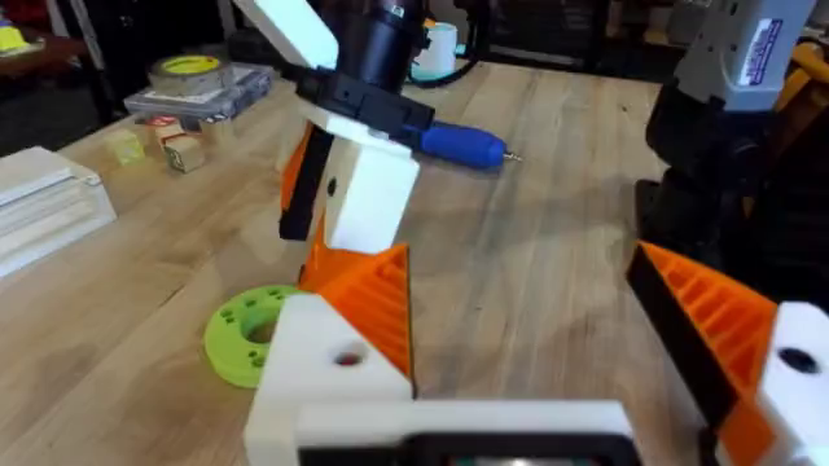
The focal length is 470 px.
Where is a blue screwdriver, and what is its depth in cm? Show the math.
Location: (468, 146)
Endpoints: (466, 165), (475, 128)
Apparent size = √((475 − 466)² + (165 − 128)²) = 38 px
True size ≈ 4.4 cm
Distance = focal length × true size / apparent size = 470 × 4.4 / 38 = 54.4 cm
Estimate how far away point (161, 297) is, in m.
0.398
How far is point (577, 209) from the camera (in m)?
0.520
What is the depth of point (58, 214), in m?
0.455
